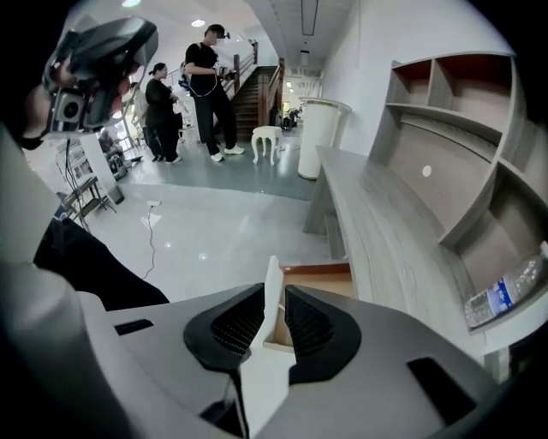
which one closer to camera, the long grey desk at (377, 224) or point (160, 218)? long grey desk at (377, 224)
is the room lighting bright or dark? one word Bright
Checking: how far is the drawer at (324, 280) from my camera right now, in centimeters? 29.9
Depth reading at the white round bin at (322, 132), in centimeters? 95.6
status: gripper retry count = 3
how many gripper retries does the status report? 3 retries
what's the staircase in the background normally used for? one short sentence It's for walking between floors.
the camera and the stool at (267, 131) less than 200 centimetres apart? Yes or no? yes
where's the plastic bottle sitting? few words on the desk, at the right
